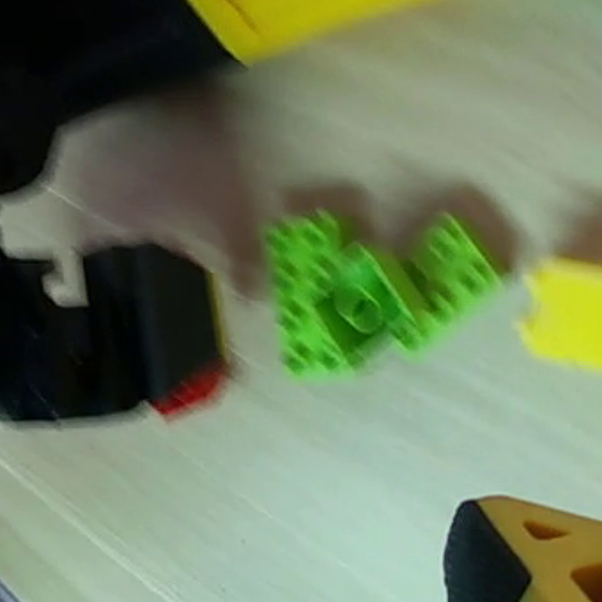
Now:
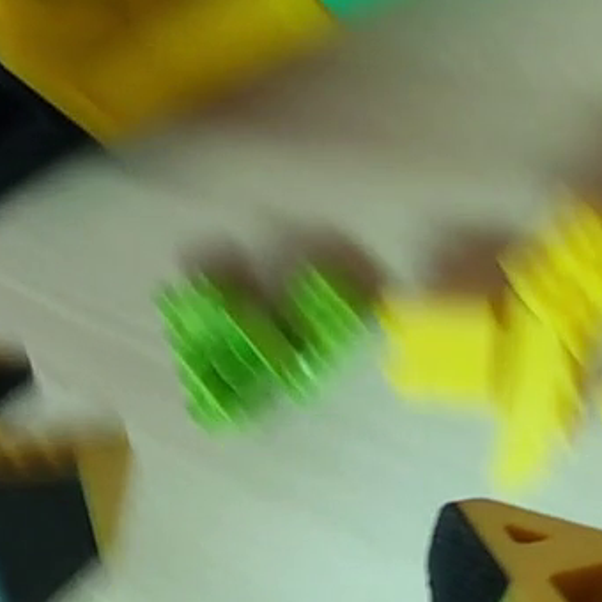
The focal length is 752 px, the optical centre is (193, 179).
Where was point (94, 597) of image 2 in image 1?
[109, 552]
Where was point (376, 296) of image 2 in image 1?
[504, 255]
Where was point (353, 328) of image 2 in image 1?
[489, 281]
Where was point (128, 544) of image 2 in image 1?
[164, 498]
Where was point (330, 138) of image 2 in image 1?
[479, 90]
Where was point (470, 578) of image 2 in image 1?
on the gripper
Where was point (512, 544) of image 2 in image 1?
on the gripper
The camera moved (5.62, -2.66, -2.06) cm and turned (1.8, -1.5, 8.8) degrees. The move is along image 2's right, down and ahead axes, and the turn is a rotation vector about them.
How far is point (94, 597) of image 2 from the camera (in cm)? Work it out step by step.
Same point in image 1: (109, 552)
Lens distortion: too large to triangulate
Depth ≈ 39.6 cm
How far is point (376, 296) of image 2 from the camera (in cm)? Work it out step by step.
Same point in image 1: (504, 255)
Lens distortion: too large to triangulate
Depth ≈ 27.4 cm
